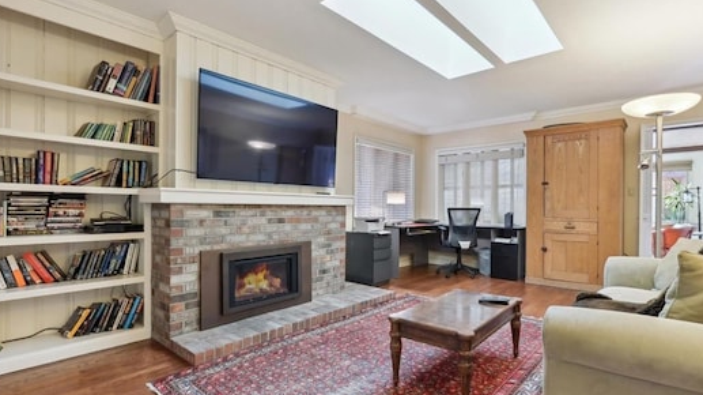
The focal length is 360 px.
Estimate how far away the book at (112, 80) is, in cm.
264.6
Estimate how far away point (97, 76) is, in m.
2.605
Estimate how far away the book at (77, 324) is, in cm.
250.2
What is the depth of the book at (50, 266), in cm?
247.1
